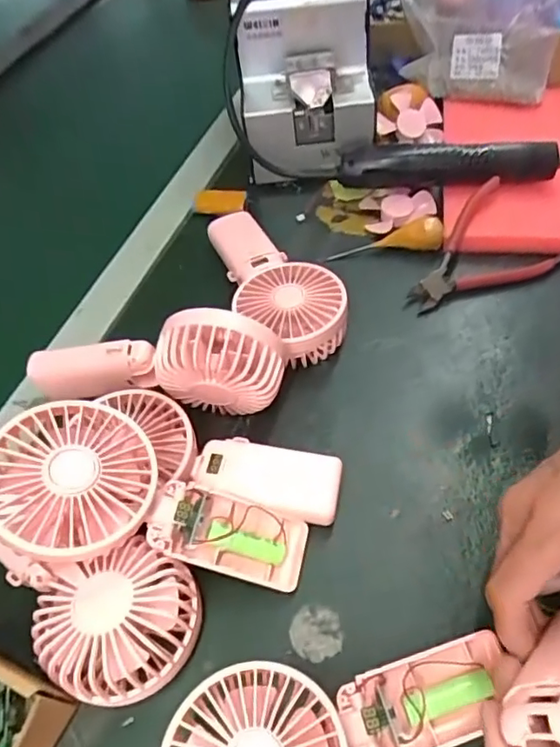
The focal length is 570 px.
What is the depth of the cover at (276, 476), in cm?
37.5
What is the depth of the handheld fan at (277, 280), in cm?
48.3
